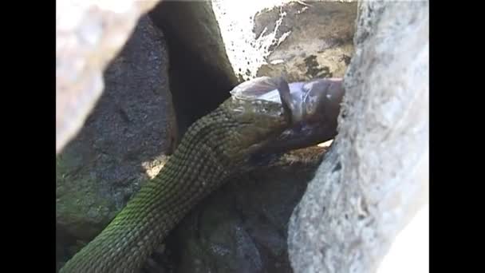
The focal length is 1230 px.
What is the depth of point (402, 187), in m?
0.64
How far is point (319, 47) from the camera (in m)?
0.91
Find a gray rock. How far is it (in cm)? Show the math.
Location: (116, 140)
Edges: (63, 258), (161, 35)
Apparent size = √((161 - 63)² + (258 - 35)²) = 244 px
Actual size ≈ 19.0 cm
Depth = focal length · actual size / apparent size = 1230 · 19.0 / 244 = 95.8 cm
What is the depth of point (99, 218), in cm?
94.3
